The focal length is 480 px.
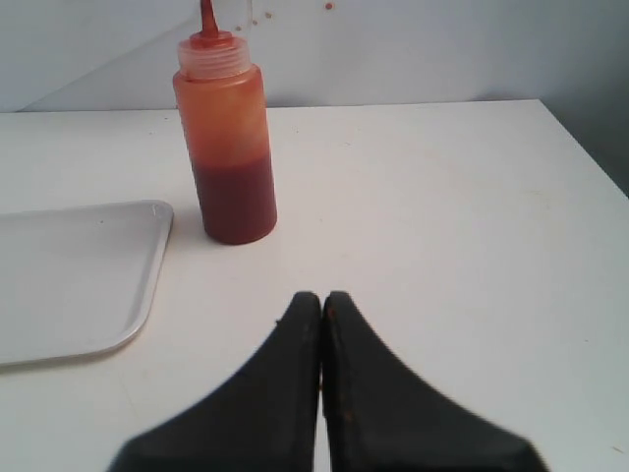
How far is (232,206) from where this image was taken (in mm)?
440

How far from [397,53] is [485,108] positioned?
16.1cm

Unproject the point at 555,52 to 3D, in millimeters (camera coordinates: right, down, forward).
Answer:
(363, -247, 732)

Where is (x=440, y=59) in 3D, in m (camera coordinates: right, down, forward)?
(0.197, -0.244, 0.752)

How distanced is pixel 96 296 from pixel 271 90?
1.607ft

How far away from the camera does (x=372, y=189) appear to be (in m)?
0.551

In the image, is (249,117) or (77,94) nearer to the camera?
(249,117)

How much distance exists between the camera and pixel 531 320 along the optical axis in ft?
1.217

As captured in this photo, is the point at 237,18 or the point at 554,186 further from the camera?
the point at 237,18

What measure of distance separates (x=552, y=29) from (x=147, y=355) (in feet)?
2.293

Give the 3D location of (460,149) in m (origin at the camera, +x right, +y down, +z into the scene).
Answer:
(0.192, -0.088, 0.633)

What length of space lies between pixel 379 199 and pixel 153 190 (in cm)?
26.1

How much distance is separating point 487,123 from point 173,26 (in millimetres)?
480

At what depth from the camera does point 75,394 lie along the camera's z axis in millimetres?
327

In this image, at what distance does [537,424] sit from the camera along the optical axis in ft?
0.977

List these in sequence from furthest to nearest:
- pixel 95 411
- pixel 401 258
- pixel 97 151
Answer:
pixel 97 151 → pixel 401 258 → pixel 95 411

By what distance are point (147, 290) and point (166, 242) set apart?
0.069 meters

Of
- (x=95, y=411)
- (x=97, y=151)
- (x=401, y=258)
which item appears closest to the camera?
(x=95, y=411)

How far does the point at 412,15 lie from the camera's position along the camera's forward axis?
2.345 feet

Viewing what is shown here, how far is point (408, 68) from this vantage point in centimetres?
76.2

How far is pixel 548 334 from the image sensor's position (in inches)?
14.09

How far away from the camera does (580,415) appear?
11.88 inches
